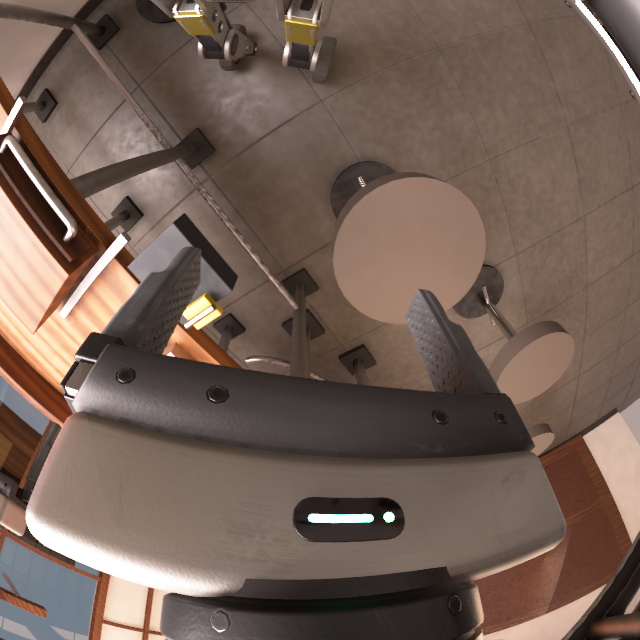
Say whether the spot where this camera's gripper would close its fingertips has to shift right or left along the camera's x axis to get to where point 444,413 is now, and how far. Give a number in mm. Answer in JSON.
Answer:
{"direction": "right", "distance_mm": 35}

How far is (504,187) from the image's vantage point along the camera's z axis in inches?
50.25

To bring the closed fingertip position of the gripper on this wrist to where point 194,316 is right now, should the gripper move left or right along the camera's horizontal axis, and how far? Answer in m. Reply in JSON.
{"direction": "left", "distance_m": 0.190}

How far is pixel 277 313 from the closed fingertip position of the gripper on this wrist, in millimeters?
1557

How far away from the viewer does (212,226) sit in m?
1.375

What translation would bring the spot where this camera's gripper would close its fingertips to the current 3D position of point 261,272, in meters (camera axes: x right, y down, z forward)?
(-0.296, -0.226, 1.386)

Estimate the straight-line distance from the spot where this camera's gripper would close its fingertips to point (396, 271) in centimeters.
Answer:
69.4

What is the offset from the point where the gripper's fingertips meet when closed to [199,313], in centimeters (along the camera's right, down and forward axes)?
(-17.9, 0.8, 29.1)

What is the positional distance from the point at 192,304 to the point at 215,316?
0.041m

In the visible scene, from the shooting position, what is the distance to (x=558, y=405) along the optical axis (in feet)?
8.282

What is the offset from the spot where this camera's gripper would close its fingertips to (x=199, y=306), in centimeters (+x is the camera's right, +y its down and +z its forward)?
(-18.0, -0.3, 29.3)

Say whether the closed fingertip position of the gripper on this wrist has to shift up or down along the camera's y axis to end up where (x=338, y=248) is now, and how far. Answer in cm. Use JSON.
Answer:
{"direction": "up", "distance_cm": 16.3}

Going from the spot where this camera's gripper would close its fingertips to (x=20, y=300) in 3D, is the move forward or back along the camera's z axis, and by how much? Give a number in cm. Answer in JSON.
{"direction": "forward", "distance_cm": 21.5}

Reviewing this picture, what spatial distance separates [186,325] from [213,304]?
0.199ft

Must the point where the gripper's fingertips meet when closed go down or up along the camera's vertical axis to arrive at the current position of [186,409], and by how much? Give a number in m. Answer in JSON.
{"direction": "down", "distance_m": 0.035}

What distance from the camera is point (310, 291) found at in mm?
1582

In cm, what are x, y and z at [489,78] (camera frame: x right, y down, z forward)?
(78.9, -112.5, 95.0)

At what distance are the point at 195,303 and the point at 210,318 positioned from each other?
0.034 meters

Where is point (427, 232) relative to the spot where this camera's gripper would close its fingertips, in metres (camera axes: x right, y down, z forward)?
(0.284, -0.209, 0.585)

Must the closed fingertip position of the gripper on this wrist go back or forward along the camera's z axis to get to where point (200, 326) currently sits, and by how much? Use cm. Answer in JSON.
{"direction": "forward", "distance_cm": 31.6}
